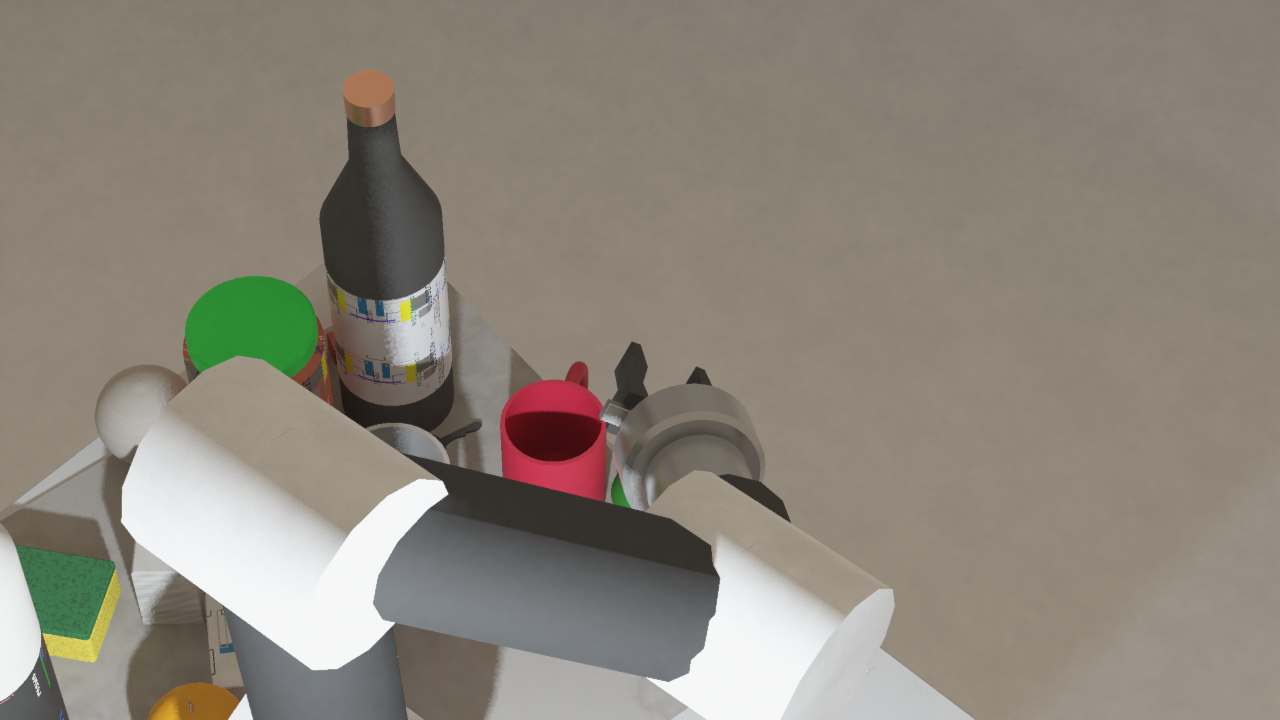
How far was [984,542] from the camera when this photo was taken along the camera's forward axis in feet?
8.853

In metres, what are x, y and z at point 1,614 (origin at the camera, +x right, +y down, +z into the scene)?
(-0.341, 0.136, 1.419)

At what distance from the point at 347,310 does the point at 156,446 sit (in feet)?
1.476

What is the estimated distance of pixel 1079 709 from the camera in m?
2.582

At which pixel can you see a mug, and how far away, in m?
(556, 436), 1.746 m

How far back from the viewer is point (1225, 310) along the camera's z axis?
9.471 feet

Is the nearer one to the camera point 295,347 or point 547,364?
point 295,347

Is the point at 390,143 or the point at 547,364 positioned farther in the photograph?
the point at 547,364

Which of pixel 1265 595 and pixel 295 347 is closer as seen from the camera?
pixel 295 347

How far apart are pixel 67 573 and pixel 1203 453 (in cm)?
145.8

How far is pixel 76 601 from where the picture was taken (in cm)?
165.0

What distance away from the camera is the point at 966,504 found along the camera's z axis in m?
2.726

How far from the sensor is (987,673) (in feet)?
8.545

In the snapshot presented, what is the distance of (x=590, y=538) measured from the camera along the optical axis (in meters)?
1.277

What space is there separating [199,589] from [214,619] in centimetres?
2.4

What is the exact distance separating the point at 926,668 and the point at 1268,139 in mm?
830

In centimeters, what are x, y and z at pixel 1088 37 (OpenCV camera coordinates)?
(53.0, -38.1, 313.5)

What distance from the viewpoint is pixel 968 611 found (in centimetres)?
264.8
